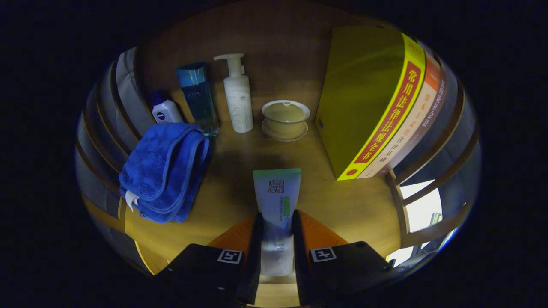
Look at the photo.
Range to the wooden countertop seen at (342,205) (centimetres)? 19.3
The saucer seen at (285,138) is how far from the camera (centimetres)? 26.1
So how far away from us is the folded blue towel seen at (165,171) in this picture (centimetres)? 14.0
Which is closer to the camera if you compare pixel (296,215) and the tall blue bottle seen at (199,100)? pixel (296,215)
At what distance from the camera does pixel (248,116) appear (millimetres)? 270
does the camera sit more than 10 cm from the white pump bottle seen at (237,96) yes
